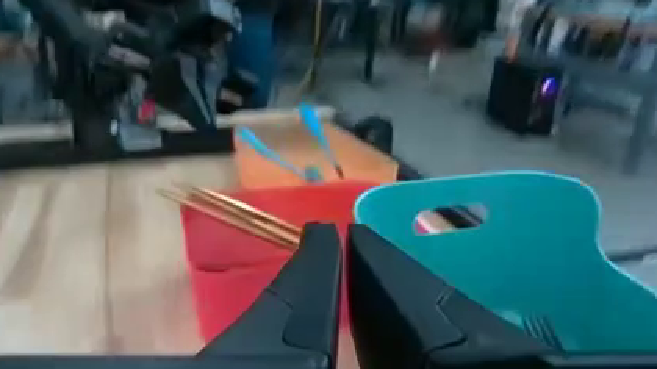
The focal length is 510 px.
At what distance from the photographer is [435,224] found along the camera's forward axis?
0.544 meters

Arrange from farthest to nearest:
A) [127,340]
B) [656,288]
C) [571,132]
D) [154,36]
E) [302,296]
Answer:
[571,132]
[656,288]
[154,36]
[127,340]
[302,296]

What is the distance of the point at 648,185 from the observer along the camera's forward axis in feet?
9.563

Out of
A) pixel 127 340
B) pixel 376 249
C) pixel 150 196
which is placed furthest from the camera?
pixel 150 196

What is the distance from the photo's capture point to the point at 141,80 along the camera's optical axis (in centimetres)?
49.5

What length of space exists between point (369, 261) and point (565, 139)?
3.805 m

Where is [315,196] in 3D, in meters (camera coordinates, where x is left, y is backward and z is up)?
(0.013, -0.474, -0.010)

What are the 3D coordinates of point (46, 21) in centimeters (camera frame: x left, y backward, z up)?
(33.8, -58.1, 19.6)

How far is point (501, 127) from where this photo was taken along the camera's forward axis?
12.096 ft

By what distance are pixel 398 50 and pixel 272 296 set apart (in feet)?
15.266

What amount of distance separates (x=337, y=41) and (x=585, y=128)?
6.732 ft

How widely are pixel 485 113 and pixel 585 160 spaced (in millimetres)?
917

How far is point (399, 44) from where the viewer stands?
450.3 cm

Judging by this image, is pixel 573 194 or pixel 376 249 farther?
pixel 573 194

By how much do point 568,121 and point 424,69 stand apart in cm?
137.6

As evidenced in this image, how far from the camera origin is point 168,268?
1.477ft

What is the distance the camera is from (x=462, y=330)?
0.215 ft

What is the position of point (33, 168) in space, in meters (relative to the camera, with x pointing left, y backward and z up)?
(0.374, -0.622, 0.021)

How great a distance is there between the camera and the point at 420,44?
4.551 metres

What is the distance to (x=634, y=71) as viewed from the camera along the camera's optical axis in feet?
10.647

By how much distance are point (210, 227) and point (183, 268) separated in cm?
4.6

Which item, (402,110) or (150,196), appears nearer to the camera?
(150,196)
